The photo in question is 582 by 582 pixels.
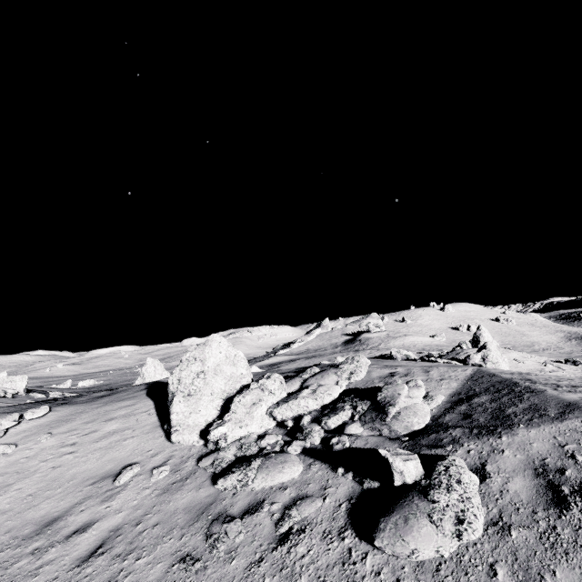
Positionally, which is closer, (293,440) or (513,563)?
(513,563)

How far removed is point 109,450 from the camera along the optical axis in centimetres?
991

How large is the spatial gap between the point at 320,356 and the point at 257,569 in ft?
230

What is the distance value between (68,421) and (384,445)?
45.7ft

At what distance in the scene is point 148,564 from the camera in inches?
204

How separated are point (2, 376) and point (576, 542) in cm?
4199

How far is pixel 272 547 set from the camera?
15.7ft

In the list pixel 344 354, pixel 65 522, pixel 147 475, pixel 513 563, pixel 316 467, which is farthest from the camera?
pixel 344 354

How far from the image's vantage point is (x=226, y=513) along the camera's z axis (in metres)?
5.85

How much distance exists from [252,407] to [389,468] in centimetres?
498

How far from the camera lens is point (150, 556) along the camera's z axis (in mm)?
5328

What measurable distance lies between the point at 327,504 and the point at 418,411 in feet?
9.53

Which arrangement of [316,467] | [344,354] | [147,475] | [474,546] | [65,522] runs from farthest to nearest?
[344,354], [147,475], [65,522], [316,467], [474,546]

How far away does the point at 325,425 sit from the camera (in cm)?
773

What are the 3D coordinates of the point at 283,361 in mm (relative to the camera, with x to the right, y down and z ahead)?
(-2032, 18527, 76500)

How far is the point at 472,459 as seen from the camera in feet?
17.4

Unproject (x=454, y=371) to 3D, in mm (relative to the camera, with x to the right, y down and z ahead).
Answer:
(6061, 2988, 10805)

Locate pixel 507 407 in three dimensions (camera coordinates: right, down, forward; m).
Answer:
(5.04, 2.72, 6.76)

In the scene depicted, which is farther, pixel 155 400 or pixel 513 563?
pixel 155 400

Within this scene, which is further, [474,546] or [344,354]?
[344,354]

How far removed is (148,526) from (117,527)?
875 millimetres

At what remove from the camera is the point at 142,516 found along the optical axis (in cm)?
654

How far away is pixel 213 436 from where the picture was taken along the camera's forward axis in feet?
27.7
